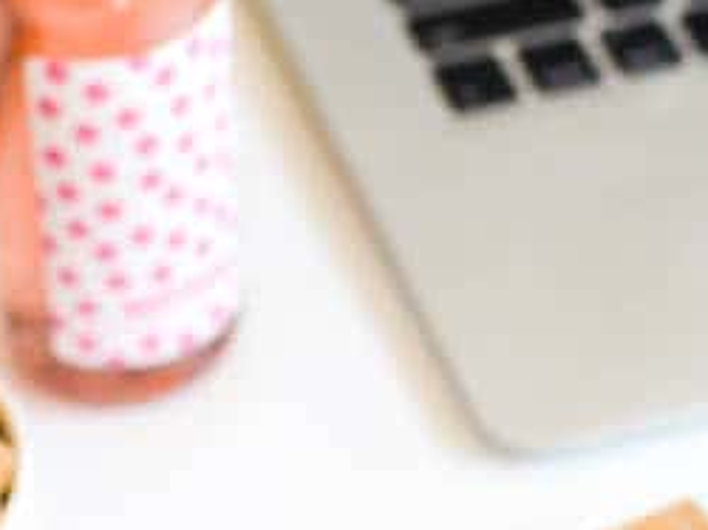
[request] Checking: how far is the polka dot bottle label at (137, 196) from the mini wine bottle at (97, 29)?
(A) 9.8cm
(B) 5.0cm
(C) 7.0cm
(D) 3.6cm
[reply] (D)
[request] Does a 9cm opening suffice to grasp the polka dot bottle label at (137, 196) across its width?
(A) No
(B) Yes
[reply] (B)
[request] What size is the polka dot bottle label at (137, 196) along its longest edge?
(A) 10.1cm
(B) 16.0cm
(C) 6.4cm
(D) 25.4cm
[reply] (C)
